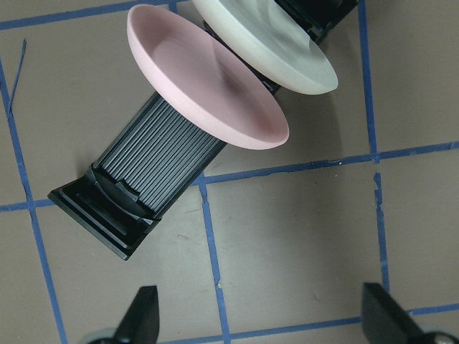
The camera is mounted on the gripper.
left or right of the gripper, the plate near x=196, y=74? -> left
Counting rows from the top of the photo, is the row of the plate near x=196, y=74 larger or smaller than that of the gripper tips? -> smaller
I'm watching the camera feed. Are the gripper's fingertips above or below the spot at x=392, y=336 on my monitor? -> above
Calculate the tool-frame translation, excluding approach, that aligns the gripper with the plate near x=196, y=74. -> 5 cm left, 14 cm up
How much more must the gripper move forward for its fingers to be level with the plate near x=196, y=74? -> 22 cm
